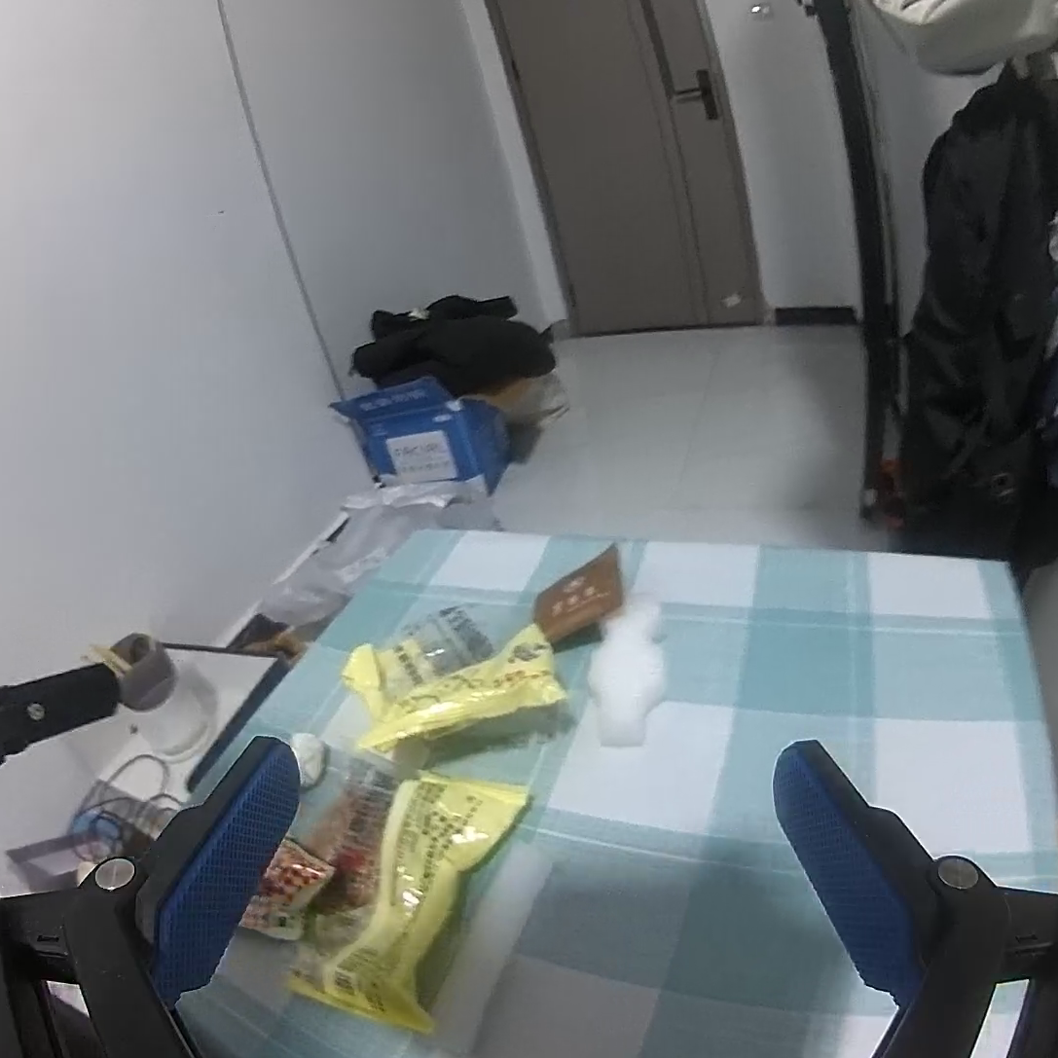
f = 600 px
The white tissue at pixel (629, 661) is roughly 37 millimetres across.
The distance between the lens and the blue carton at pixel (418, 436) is 1348 millimetres.
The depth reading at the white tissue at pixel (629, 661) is 291 millimetres.
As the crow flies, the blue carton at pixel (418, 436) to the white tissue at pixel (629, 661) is 1162 millimetres.
